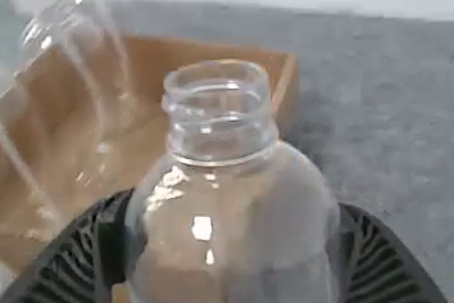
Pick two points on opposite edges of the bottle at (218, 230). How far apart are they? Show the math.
True size: about 4.2 cm
Opposite edges: (126, 230), (337, 230)
Size in the image = 337 - 126 = 211 px
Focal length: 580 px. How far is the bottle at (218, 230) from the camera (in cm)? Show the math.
Depth = focal length * true size / size in the image = 580 * 4.2 / 211 = 11.5 cm
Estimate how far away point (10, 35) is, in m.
0.47
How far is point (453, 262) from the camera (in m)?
0.28
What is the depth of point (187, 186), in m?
0.11
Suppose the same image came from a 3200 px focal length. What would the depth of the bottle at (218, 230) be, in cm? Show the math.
Depth = focal length * true size / size in the image = 3200 * 4.2 / 211 = 63.7 cm
